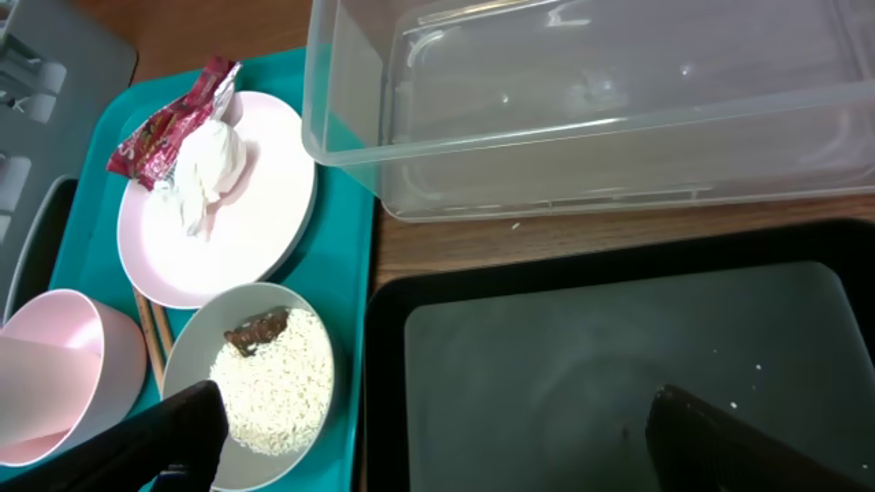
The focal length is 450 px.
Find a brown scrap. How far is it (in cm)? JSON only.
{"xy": [257, 328], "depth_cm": 29.0}
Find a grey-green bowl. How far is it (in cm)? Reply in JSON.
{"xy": [207, 321], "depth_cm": 29.1}
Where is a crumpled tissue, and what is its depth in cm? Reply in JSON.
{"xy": [207, 164], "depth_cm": 33.9}
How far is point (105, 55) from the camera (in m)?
0.44
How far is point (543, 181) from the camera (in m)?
0.27
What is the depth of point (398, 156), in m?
0.22
